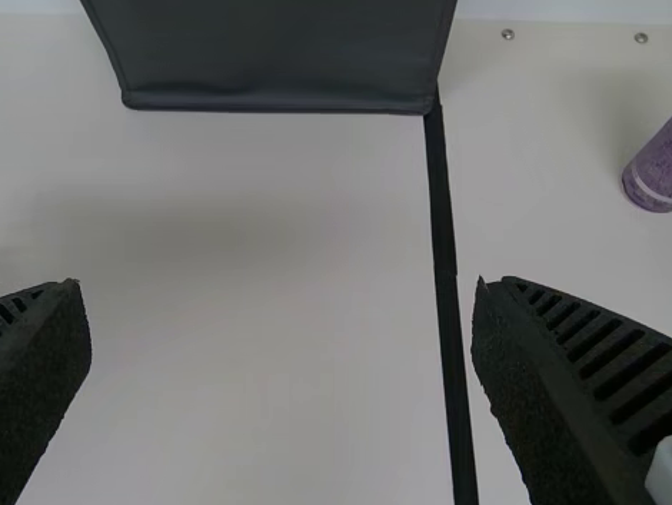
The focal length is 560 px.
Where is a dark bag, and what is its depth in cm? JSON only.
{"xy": [220, 12], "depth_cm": 44.1}
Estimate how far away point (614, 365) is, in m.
0.082
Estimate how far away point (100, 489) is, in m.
0.400
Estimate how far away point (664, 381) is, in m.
0.079
